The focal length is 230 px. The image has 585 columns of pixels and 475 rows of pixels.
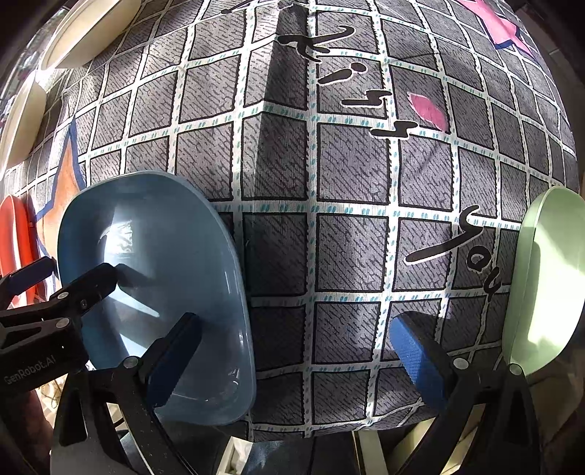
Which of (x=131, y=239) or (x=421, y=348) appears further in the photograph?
(x=131, y=239)

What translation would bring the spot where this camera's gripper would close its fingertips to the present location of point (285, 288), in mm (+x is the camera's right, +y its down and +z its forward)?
(-5, -18, -25)

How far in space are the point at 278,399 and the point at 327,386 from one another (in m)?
0.030

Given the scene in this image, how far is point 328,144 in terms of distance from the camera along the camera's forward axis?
0.312 ft

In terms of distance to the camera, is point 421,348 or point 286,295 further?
point 286,295

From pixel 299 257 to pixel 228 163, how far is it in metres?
0.055

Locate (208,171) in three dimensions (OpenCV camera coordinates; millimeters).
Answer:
(-41, -37, 97)

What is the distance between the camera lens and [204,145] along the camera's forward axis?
0.315 ft

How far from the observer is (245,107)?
3.58 inches

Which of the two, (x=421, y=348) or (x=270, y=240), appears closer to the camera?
(x=421, y=348)

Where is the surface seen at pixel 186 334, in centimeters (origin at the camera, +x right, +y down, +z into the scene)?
(-5.0, 3.9, 9.1)

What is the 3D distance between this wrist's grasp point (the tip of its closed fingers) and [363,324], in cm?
4.1

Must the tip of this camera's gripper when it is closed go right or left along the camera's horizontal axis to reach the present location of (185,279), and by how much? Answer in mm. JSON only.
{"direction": "left", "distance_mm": 56}

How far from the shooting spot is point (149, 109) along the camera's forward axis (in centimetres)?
9.4

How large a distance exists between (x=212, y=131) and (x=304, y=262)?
3.09 inches

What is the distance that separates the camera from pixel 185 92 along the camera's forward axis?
0.092m

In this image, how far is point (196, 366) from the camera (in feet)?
0.361

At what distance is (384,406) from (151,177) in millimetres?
189

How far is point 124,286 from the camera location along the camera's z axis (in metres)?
0.110

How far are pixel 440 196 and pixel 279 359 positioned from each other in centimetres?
12.1

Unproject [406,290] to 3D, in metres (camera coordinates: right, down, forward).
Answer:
(0.057, 0.021, 0.104)

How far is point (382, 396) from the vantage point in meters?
0.113

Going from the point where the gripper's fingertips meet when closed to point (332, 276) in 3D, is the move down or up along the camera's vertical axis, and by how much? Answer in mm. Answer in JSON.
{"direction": "up", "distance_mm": 24}

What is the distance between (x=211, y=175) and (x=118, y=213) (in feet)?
0.211

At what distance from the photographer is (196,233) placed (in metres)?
0.097
